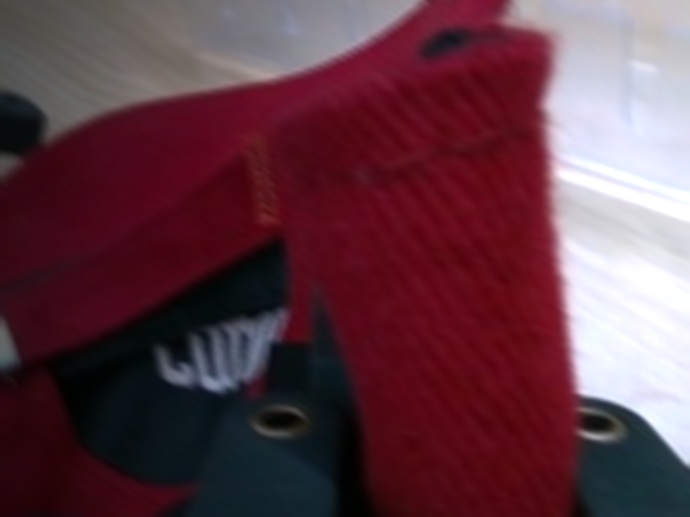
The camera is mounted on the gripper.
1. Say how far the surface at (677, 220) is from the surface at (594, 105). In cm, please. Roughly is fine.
5
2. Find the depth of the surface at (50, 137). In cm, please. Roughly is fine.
36
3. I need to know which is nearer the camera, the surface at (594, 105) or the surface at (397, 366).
surface at (397, 366)
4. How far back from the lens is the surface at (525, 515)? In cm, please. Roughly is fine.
6
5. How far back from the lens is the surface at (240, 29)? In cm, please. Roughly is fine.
35
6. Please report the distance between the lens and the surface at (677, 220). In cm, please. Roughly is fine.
26
